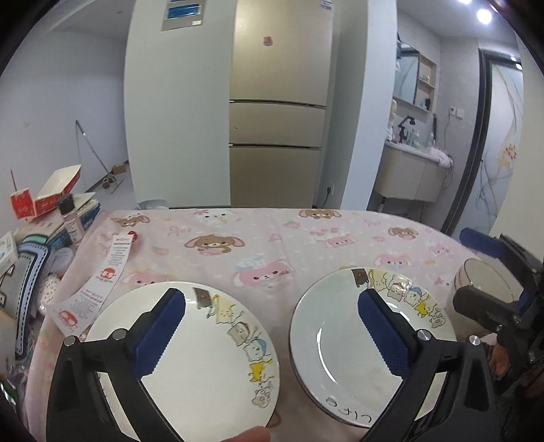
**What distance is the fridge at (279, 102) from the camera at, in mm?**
954

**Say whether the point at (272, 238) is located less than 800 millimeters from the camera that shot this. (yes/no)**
Yes.

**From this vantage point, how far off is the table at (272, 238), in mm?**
362

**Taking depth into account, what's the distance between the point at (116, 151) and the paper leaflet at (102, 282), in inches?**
134.2

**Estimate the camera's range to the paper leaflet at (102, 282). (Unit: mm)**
230

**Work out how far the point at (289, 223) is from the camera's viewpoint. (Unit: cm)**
40.6

